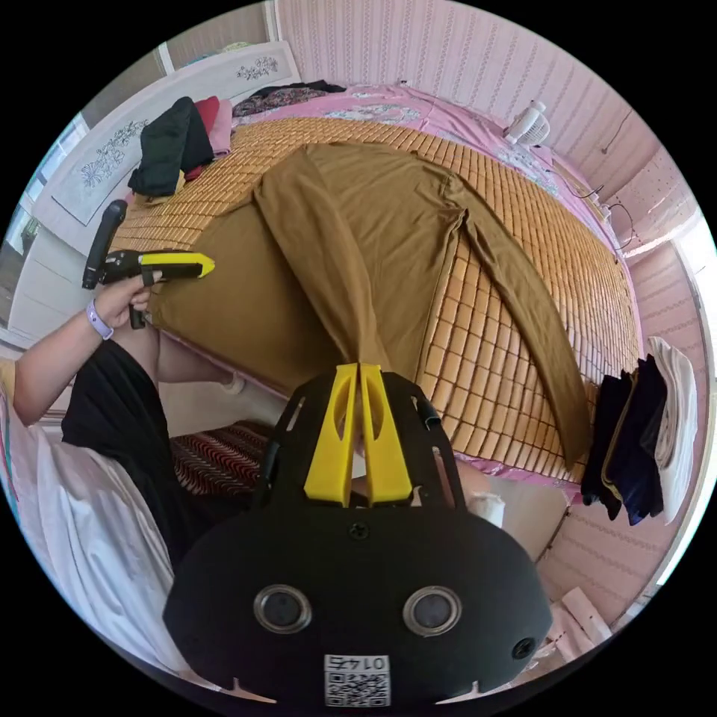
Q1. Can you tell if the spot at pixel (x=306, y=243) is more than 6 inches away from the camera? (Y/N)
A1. Y

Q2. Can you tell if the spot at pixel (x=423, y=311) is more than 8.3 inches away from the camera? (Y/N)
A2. Y

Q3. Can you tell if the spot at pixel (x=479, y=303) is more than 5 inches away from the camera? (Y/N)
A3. Y

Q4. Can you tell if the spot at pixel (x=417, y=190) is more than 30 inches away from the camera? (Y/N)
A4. N

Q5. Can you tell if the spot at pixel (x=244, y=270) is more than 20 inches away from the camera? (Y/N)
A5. N

